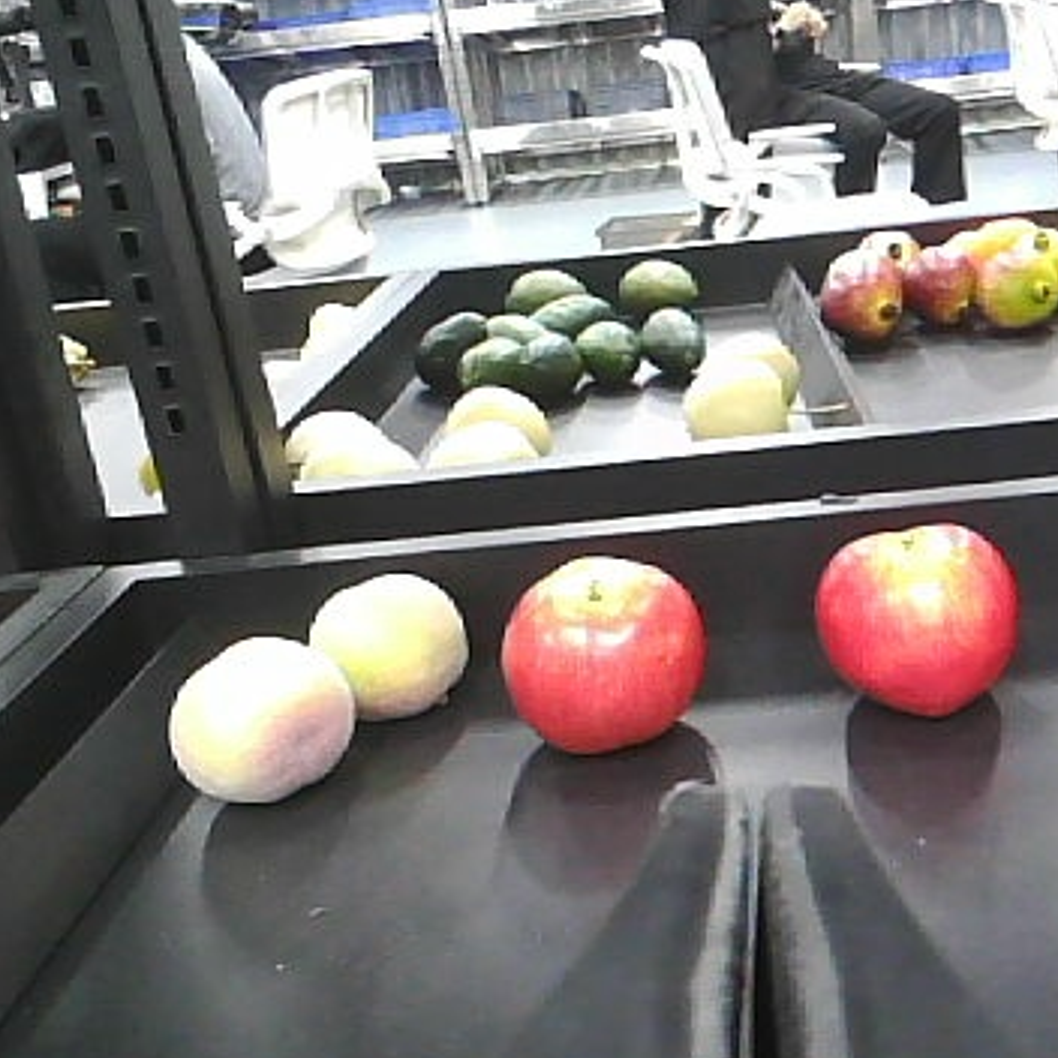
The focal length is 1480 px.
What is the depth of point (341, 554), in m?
0.823
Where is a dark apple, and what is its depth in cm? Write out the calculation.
Position in the image: (915, 602)
Edges: (816, 620), (1017, 620)
Span in pixels = 1017 - 816 = 201 px
True span ~ 9.6 cm
Depth = focal length * true span / span in pixels = 1480 * 9.6 / 201 = 70.7 cm
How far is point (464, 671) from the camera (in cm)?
82.4
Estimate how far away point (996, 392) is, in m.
1.193
